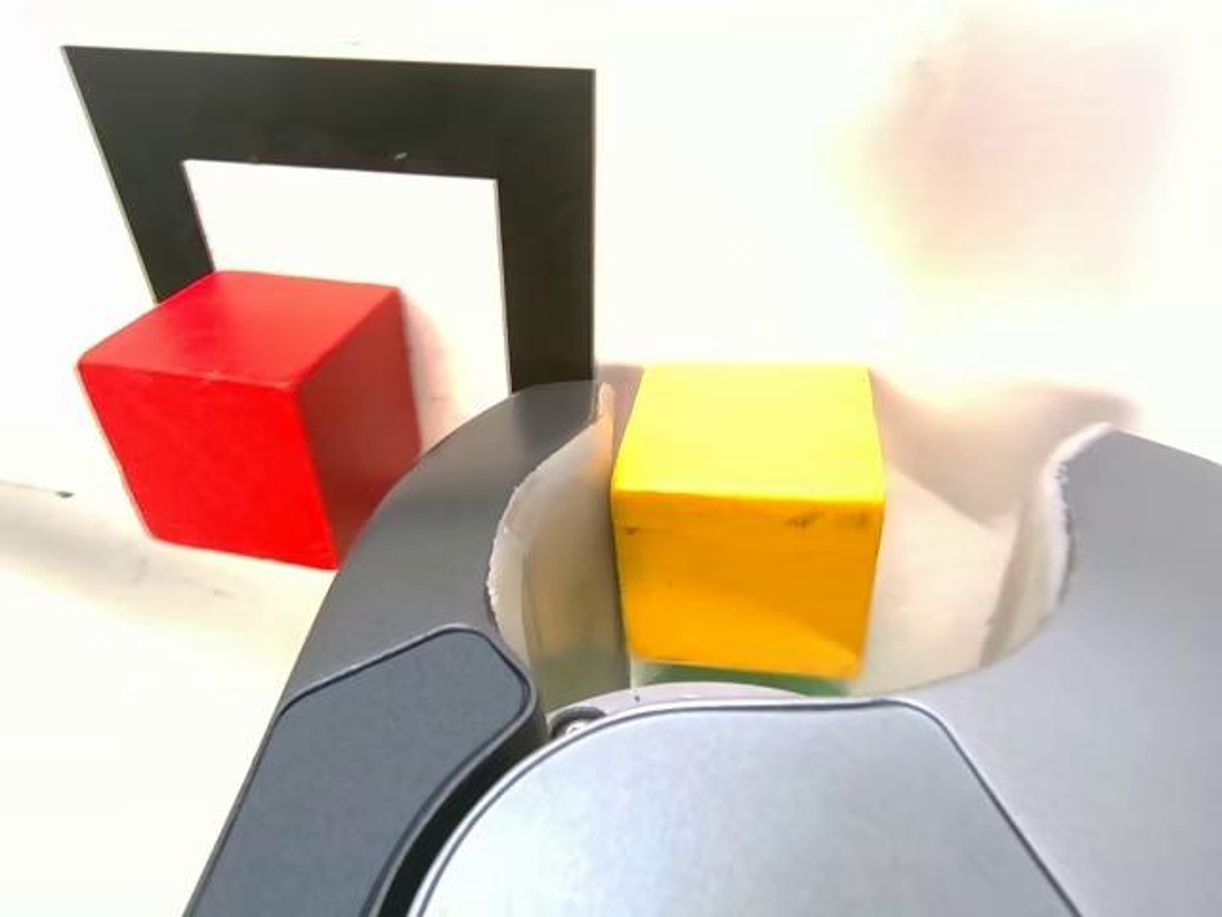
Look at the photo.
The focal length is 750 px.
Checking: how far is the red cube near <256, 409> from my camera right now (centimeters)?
roughly 11.8 centimeters

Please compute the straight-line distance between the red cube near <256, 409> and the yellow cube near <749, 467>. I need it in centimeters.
roughly 7.8 centimeters

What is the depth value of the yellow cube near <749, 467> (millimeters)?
roughly 112 millimeters

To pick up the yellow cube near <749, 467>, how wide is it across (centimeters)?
roughly 3.9 centimeters

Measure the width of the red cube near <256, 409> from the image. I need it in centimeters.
roughly 5.9 centimeters

